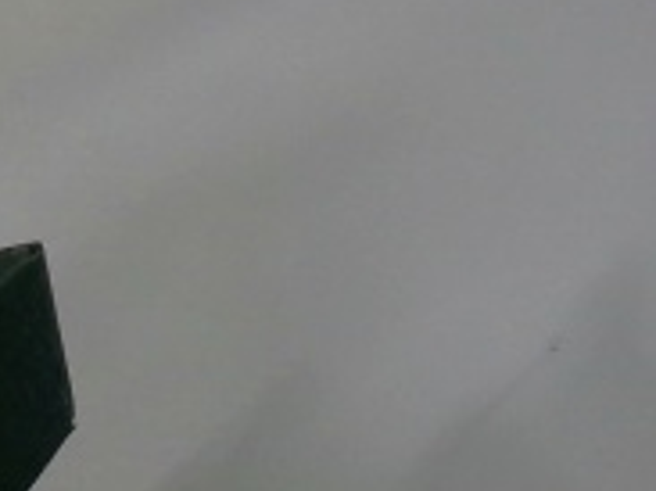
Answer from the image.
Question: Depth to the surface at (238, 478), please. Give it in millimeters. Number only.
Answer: 125

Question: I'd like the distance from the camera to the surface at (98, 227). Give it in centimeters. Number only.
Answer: 15.2

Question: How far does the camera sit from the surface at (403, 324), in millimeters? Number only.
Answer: 139

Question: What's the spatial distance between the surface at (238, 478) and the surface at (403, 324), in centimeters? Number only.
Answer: 3.9

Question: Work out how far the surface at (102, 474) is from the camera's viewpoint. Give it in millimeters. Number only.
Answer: 126

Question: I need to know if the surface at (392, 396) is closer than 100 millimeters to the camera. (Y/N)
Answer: N

